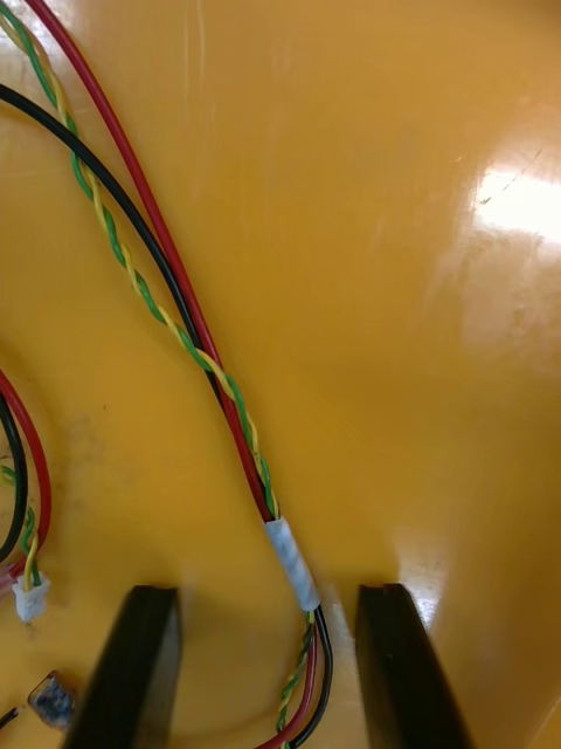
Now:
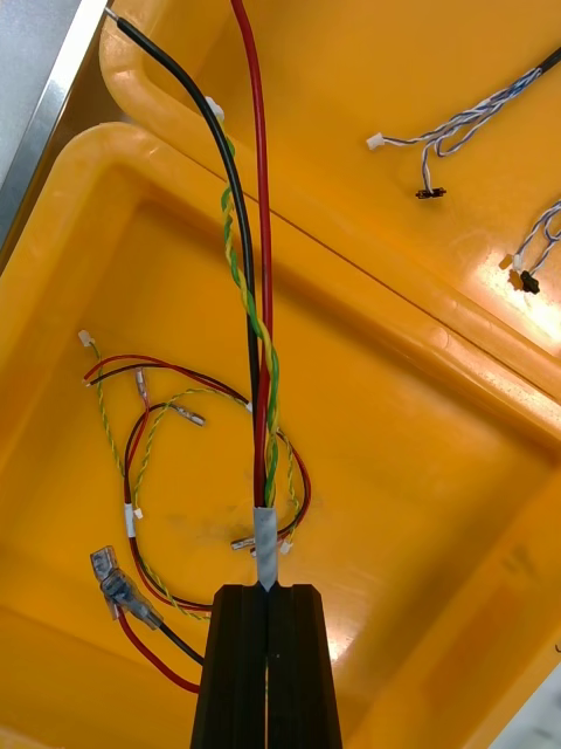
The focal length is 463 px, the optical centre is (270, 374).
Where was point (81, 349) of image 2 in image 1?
out of view
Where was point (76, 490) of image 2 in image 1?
out of view
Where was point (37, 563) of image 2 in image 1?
out of view
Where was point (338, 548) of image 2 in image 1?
[201, 575]
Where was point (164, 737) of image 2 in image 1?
out of view
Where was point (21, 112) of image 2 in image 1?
out of view
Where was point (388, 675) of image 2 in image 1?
out of view
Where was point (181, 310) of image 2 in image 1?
out of view
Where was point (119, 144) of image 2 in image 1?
out of view
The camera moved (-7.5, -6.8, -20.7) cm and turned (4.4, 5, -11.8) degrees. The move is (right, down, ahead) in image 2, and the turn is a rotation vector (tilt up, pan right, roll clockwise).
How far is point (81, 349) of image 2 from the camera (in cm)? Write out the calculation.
Match in image 1: out of view, so can't triangulate
Depth by eye ≈ 25.5 cm
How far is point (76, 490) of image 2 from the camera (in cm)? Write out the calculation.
Match in image 1: out of view, so can't triangulate
Depth by eye ≈ 27.5 cm
